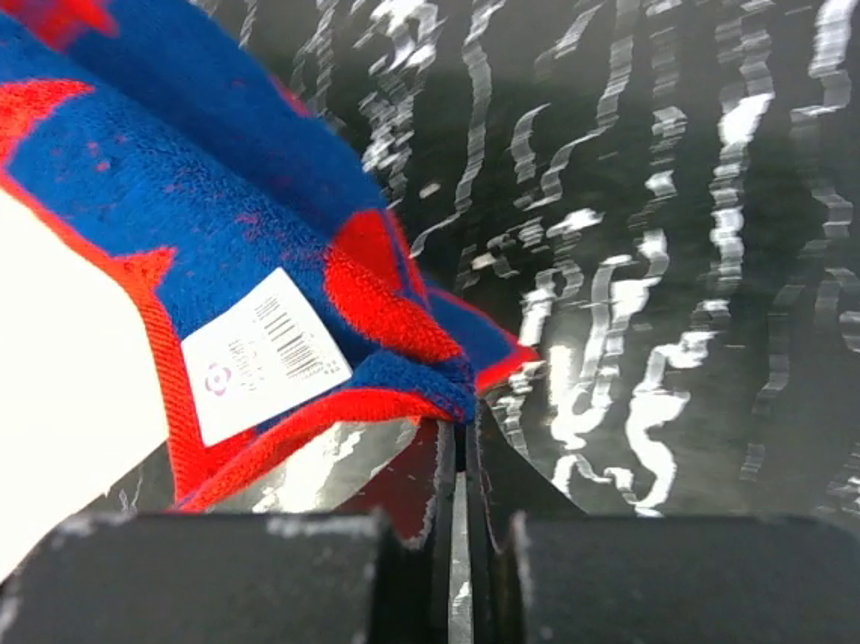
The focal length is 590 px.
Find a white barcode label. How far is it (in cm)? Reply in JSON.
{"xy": [266, 358], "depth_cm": 14.8}
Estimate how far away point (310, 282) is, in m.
0.15
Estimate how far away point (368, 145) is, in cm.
32.7
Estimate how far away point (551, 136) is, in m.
0.32
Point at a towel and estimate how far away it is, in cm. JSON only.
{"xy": [319, 320], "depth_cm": 14.9}
